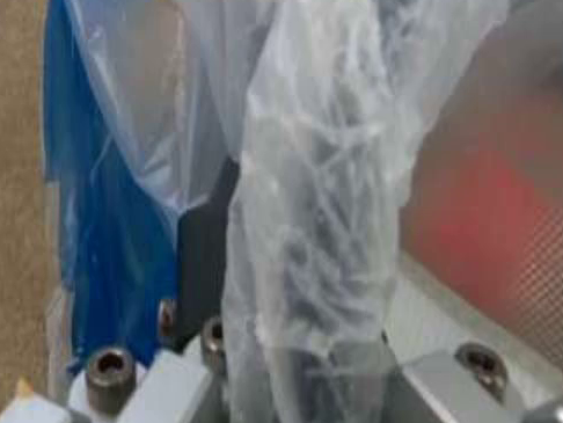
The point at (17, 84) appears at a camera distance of 41.1 cm.
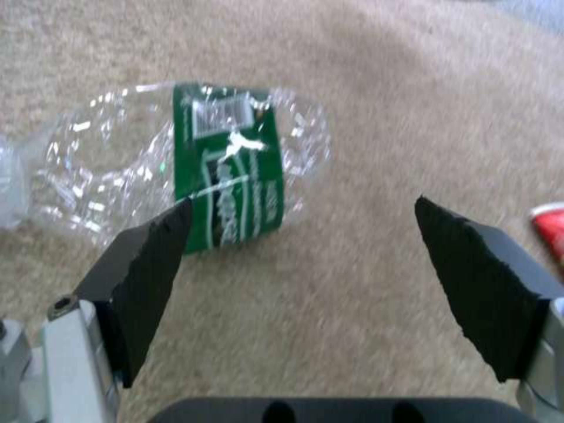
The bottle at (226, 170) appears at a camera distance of 13.8 cm.
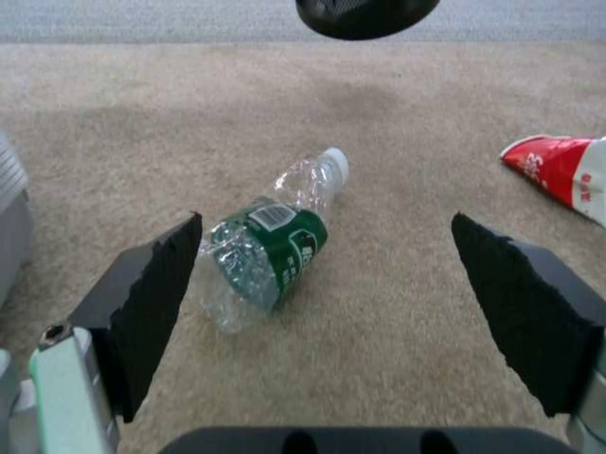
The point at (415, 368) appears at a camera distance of 21.0 cm.
